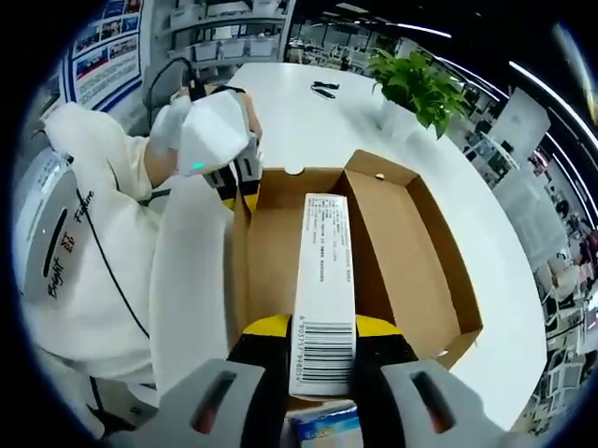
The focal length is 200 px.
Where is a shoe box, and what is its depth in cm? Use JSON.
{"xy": [373, 252], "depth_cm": 22.2}
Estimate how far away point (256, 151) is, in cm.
21.6
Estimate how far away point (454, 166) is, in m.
0.654
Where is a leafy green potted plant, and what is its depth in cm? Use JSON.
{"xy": [418, 81], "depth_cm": 40.9}
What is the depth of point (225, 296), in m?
0.244
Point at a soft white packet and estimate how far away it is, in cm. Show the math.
Location: (323, 285)
Endpoints: (296, 295), (354, 297)
Span in pixels = sqrt((354 - 296)^2 + (297 - 295)^2) = 58 px
True span ≈ 2.6 cm
Depth = focal length * true span / span in pixels = 200 * 2.6 / 58 = 9.0 cm
